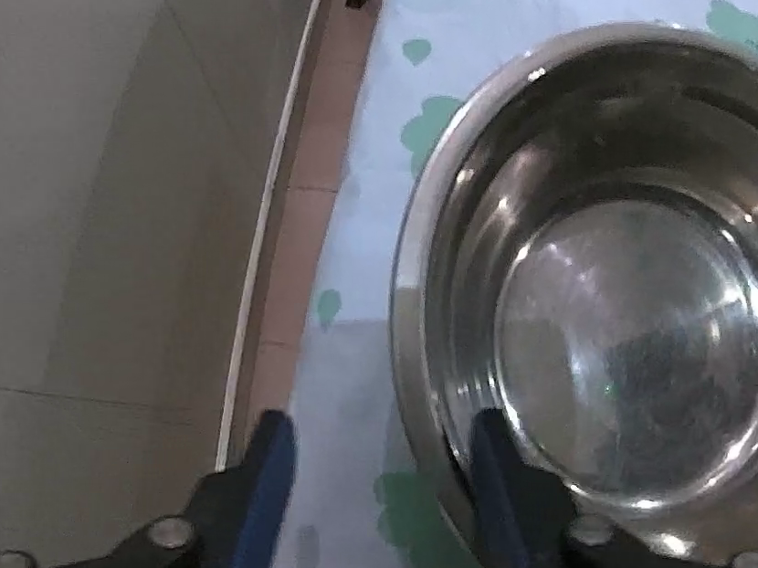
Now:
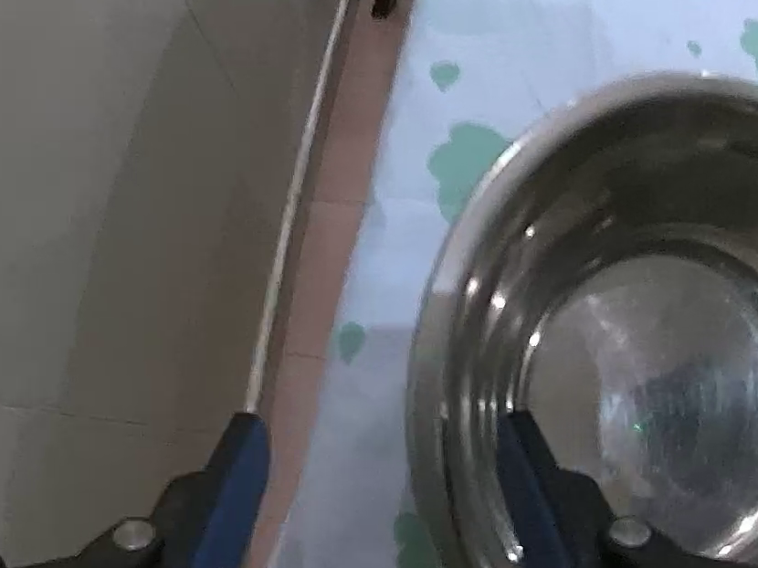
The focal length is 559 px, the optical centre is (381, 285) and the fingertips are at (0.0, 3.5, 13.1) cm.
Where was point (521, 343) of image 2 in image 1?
[493, 302]
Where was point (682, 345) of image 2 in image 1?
[649, 286]
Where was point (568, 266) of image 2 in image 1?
[534, 214]
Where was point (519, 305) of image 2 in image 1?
[487, 256]
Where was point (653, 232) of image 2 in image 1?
[615, 178]
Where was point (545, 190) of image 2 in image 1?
[505, 140]
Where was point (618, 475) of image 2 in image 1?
[593, 416]
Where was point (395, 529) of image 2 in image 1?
[378, 489]
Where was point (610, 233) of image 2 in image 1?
[573, 180]
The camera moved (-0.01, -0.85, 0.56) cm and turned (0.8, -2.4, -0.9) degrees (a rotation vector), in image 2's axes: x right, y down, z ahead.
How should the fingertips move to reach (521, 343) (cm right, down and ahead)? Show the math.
Match in image 1: (493, 302)
Lens distortion: small
Corrected for the turn = (493, 302) rotated by (-0.8, 2.4, 0.9) degrees = (517, 312)
Disparity in y = 312 - 343 = -31 px
Pixels from centre = 312 - 285 = 27 px
Depth = (focal length × move down - pixels from centre × move ahead) / disparity = (559 × (-0.85) - 27 × 0.56) / (-31) = (-475.15 - 15.12) / (-31) = -490.27 / (-31) = 15.8 cm
Right of the camera ≈ 4.1 cm
Down from the camera ≈ 1.7 cm
From the fingertips = (right, down, depth) - fingertips = (4.1, 1.7, 15.8) - (0.0, 3.5, 13.1) = (4.1, -1.8, 2.7) cm
If I closed now, would that point be between the fingertips? no
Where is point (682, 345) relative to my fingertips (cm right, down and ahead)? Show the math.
Match in image 1: (649, 286)
Lens distortion: too large to triangulate
Depth ≈ 16.6 cm
Right of the camera ≈ 10.0 cm
Down from the camera ≈ 2.0 cm
From the fingertips = (right, down, depth) - fingertips = (10.0, 2.0, 16.6) - (0.0, 3.5, 13.1) = (10.0, -1.5, 3.5) cm
If I closed now, would that point be between the fingertips? no
